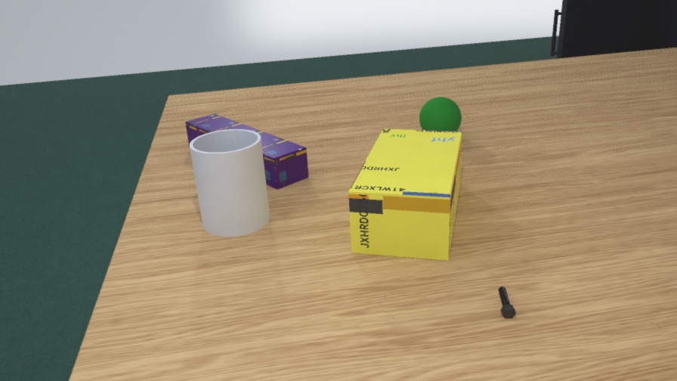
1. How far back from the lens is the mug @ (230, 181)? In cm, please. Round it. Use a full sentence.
The mug @ (230, 181) has a depth from the camera of 56 cm.
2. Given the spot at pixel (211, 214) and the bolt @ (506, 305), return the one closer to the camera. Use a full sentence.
In the depth comparison of the spot at pixel (211, 214) and the bolt @ (506, 305), the closer one is the bolt @ (506, 305).
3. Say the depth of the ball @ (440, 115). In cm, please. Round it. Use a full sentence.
The ball @ (440, 115) has a depth from the camera of 77 cm.
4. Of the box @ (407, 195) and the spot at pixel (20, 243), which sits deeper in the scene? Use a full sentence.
For the box @ (407, 195) versus the spot at pixel (20, 243), the deeper object is the spot at pixel (20, 243).
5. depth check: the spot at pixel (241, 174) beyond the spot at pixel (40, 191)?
No
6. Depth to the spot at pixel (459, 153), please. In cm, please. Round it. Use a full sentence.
From the viewpoint of this photo, the spot at pixel (459, 153) is 60 cm away.
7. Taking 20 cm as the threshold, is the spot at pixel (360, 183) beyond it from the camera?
Yes
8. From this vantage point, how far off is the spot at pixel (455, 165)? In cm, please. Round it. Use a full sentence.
The spot at pixel (455, 165) has a depth from the camera of 56 cm.
